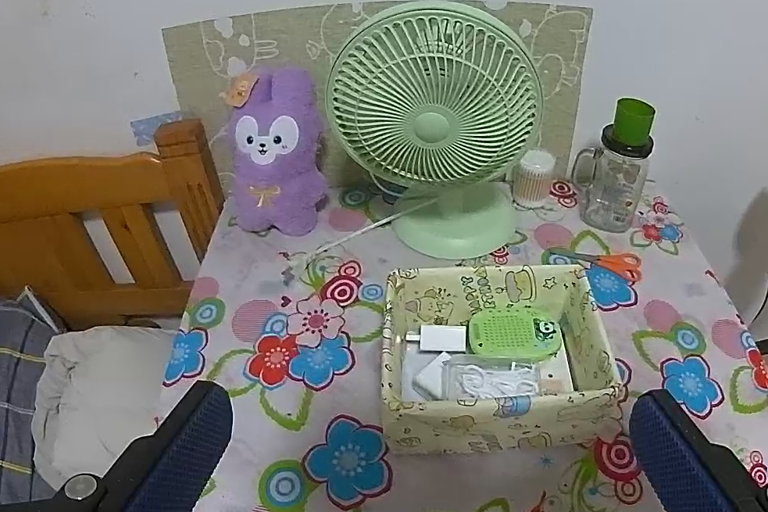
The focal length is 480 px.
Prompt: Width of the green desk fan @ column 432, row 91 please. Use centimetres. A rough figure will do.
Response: Looks like 21 cm.

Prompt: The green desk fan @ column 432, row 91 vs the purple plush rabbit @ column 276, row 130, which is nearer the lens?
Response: The green desk fan is closest.

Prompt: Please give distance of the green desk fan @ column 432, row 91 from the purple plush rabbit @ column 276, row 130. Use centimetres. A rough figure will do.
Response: Somewhere around 27 cm.

